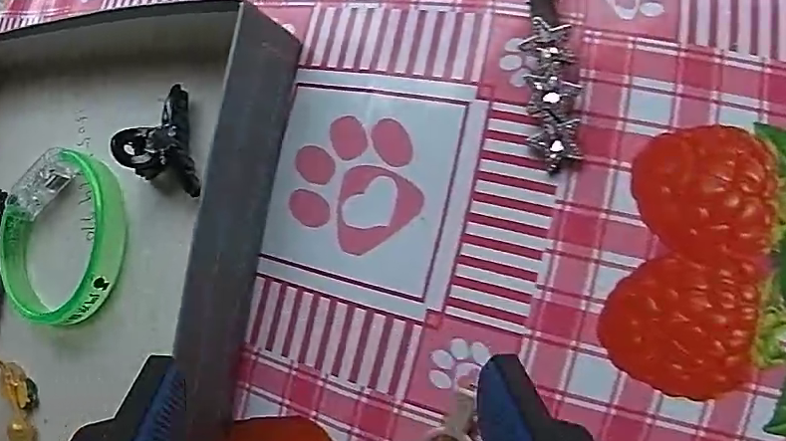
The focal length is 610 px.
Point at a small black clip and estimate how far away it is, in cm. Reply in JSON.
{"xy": [159, 148], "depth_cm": 21.7}
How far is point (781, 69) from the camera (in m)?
0.141
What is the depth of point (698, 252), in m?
0.148
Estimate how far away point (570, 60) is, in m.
0.167
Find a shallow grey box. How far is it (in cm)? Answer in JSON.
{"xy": [77, 81], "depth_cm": 27.4}
